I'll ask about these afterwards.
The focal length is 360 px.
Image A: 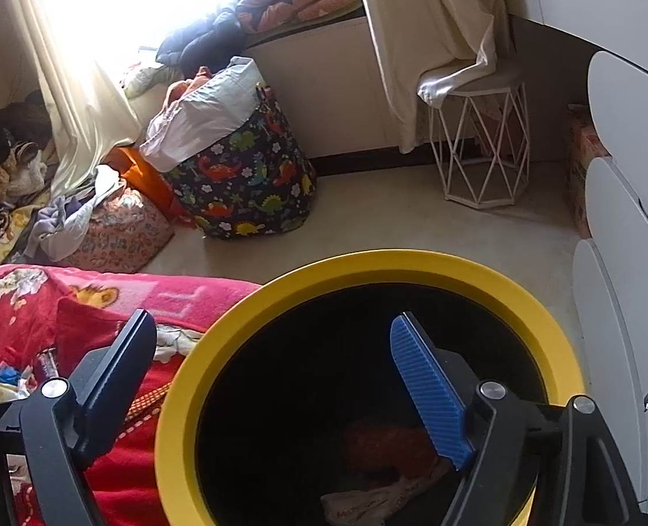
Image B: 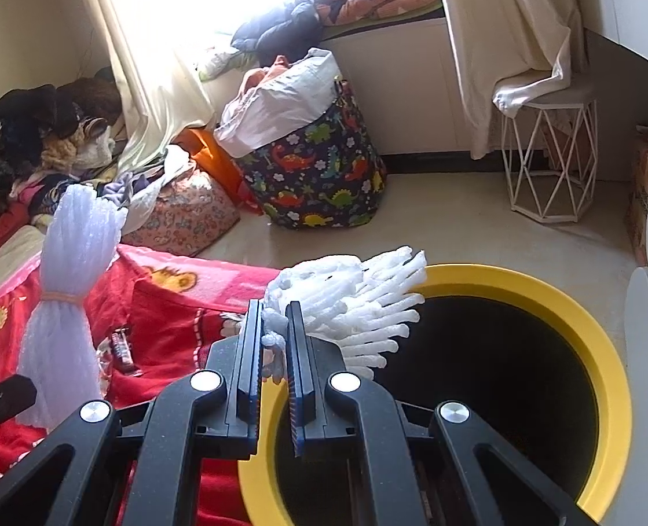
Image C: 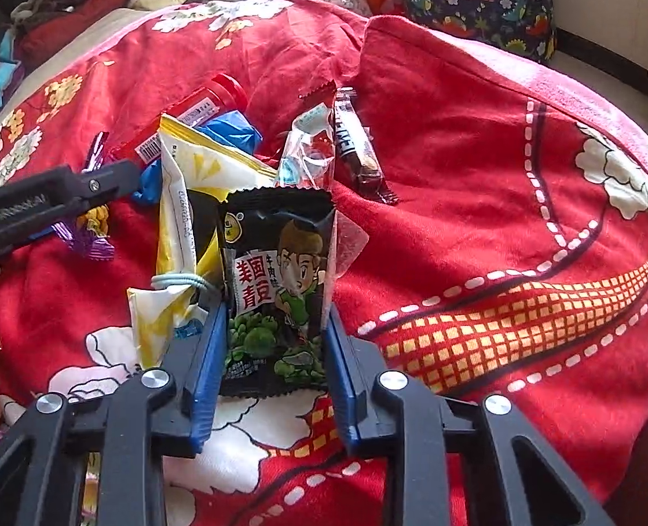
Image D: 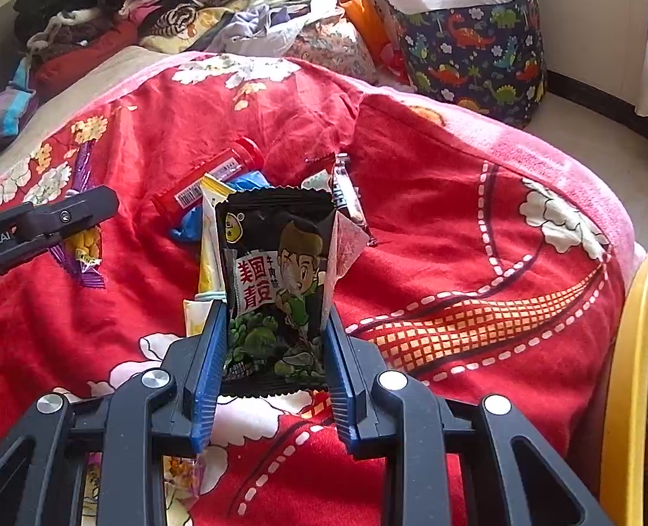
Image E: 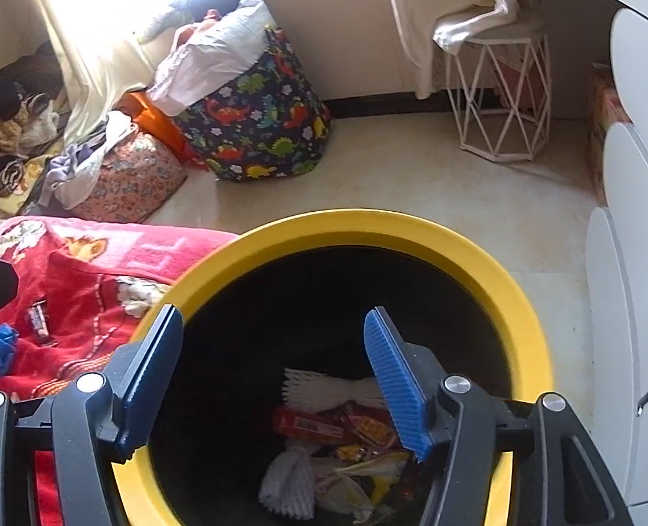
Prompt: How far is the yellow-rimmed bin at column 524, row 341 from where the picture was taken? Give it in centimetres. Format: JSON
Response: {"answer_cm": 17.1}

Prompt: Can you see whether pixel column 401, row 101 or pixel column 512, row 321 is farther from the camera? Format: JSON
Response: {"answer": "pixel column 401, row 101"}

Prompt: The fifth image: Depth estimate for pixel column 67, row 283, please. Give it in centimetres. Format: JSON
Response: {"answer_cm": 32.8}

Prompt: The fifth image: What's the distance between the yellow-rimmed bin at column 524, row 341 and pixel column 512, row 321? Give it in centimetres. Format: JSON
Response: {"answer_cm": 1.5}

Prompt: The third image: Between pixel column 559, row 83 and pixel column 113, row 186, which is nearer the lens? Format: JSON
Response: {"answer": "pixel column 113, row 186"}

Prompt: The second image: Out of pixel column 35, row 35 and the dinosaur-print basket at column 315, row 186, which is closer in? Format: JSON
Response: {"answer": "dinosaur-print basket at column 315, row 186"}

